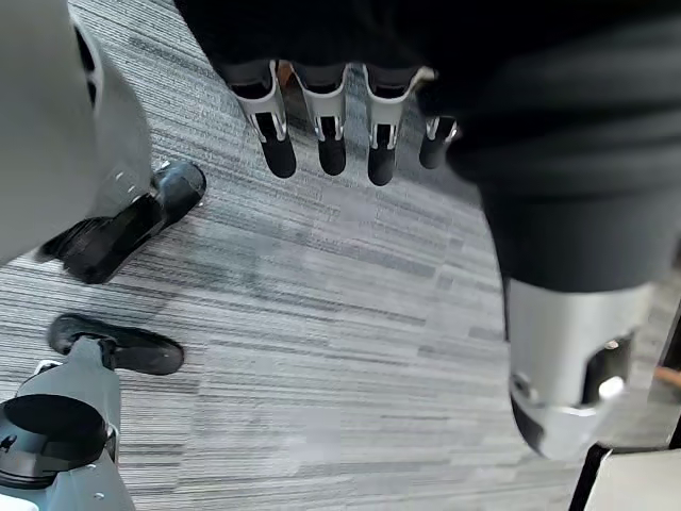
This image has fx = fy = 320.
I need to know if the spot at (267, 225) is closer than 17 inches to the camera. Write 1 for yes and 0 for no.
0
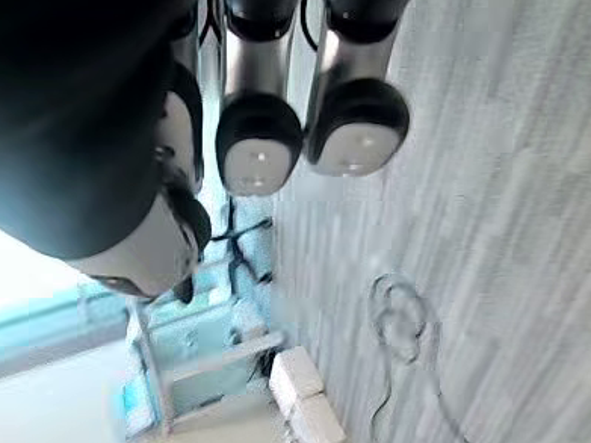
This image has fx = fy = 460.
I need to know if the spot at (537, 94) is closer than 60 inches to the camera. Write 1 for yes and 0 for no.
1
